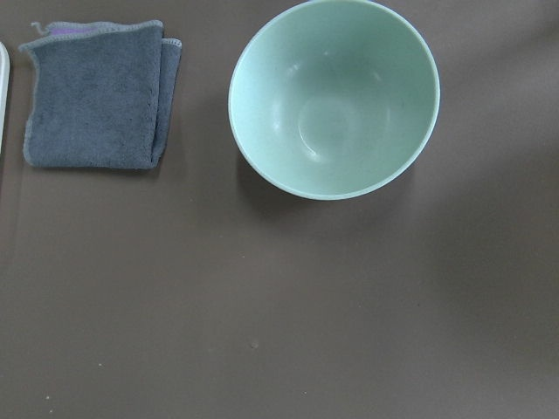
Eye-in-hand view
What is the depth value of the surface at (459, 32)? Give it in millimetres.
The distance between the lens and the surface at (459, 32) is 305mm.
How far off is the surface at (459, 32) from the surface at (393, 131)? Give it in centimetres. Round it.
The actual distance between the surface at (393, 131) and the surface at (459, 32) is close to 10cm.
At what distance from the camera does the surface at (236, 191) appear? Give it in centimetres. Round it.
From where the picture was taken, the surface at (236, 191) is about 32cm away.
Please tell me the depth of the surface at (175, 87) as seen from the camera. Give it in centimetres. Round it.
The depth of the surface at (175, 87) is 34cm.
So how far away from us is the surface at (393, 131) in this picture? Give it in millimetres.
The camera sees the surface at (393, 131) at a depth of 284mm.
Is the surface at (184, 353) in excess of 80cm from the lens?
no
